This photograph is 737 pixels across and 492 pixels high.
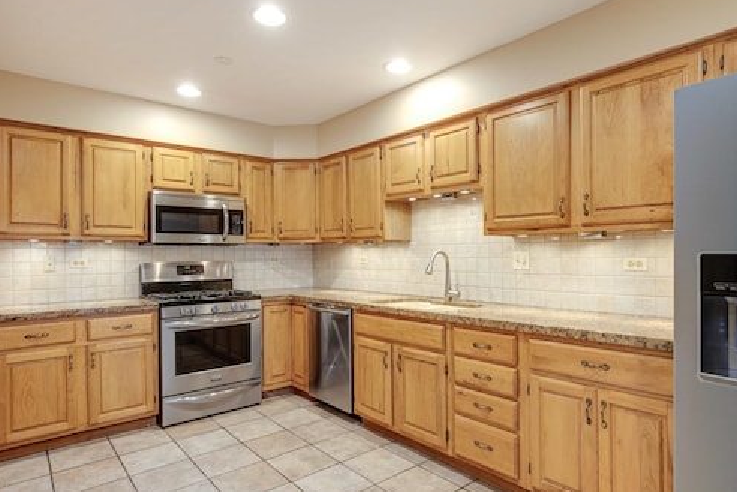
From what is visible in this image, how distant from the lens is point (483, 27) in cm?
256

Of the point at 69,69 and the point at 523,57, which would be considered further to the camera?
the point at 69,69

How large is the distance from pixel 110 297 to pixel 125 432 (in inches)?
42.1

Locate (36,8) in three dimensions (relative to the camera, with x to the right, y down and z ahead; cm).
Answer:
(-172, -123, 240)

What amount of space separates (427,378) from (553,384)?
0.85 metres

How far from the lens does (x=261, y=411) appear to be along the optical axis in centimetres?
367

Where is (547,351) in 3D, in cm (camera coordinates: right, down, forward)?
(87, 51, 213)

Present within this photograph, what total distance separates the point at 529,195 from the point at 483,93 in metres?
0.77

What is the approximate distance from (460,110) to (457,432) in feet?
6.69

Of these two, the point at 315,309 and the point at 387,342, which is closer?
the point at 387,342

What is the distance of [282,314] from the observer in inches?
159

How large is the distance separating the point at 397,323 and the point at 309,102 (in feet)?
6.75

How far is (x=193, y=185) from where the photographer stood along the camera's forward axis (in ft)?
12.9

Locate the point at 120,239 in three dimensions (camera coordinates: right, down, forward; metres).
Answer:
(-1.94, -0.05, 3.58)

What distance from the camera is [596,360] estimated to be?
6.37ft

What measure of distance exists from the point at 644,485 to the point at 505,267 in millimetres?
1493

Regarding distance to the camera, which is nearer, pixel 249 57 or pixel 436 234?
pixel 249 57

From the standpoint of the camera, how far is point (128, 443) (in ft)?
10.2

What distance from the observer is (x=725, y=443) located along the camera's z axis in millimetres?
1421

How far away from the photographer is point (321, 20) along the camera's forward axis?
8.21 ft

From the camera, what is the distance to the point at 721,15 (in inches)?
73.6
